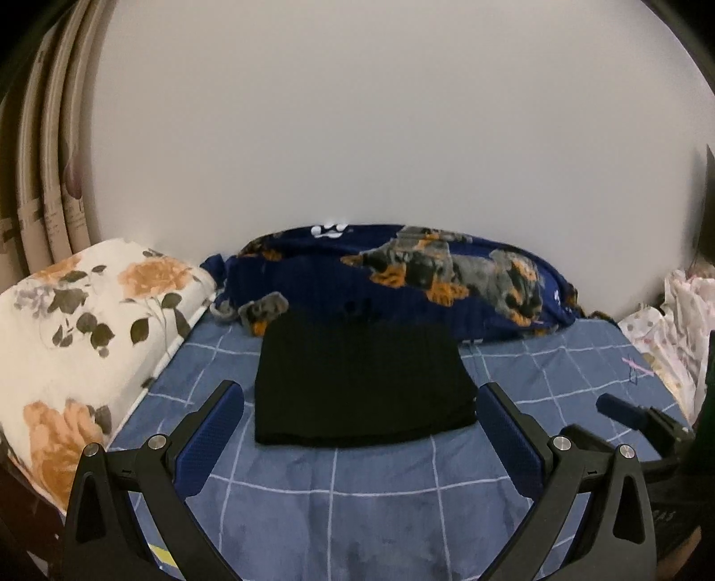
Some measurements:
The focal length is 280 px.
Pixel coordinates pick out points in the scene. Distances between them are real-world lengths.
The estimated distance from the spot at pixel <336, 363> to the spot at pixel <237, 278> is 0.299 meters.
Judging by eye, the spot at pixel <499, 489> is 0.254 meters from the camera.
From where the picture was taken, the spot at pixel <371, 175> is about 0.535 meters away.
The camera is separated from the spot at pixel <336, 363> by 0.403 meters.
